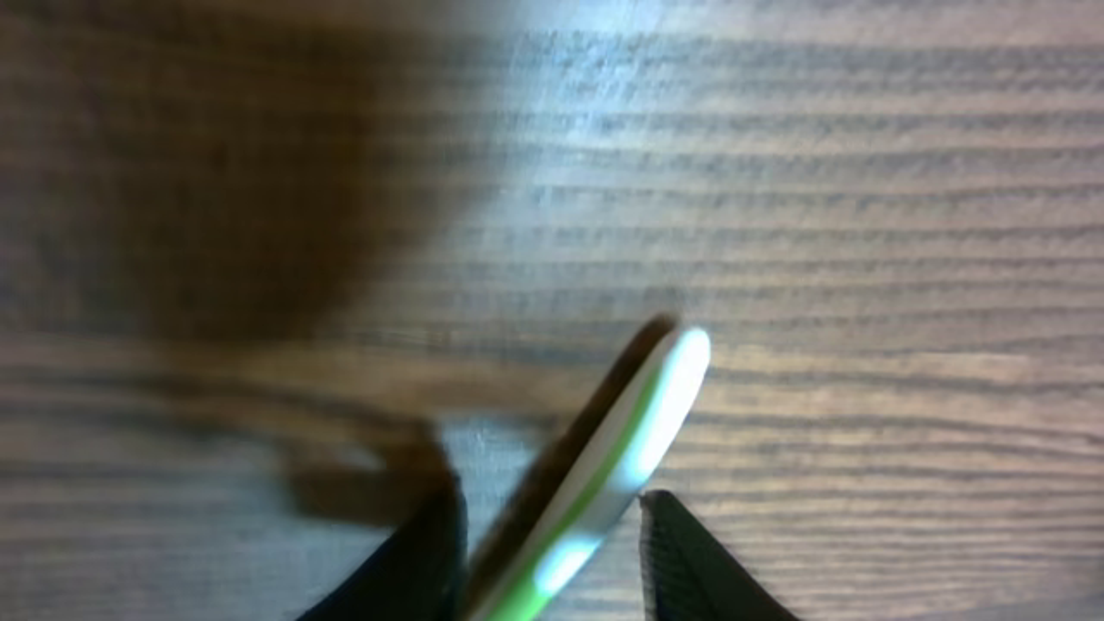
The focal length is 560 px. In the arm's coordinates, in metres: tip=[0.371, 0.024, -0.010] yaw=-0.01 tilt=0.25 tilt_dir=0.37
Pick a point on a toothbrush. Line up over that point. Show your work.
Toothbrush: pixel (614, 466)
Going straight down, the gripper lands at: (547, 504)
Offset right in the picture ≈ 0.010 m
Offset up in the picture ≈ 0.008 m
Picture right, in the arm's axes = (cos(yaw), sin(yaw)) = (cos(-0.01), sin(-0.01)) = (1.000, -0.010)
Picture up, in the arm's axes = (-sin(yaw), cos(yaw)) = (0.010, 1.000)
Move = offset right × picture right + offset up × picture up = 0.010 × (1.000, -0.010) + 0.008 × (0.010, 1.000) = (0.010, 0.008) m
New position = tip + move = (0.371, 0.024) + (0.010, 0.008) = (0.381, 0.032) m
Distance to move = √(0.010² + 0.008²) = 0.013 m
Lined up to begin with (within 0.02 m)? 0.013 < 0.02, so yes
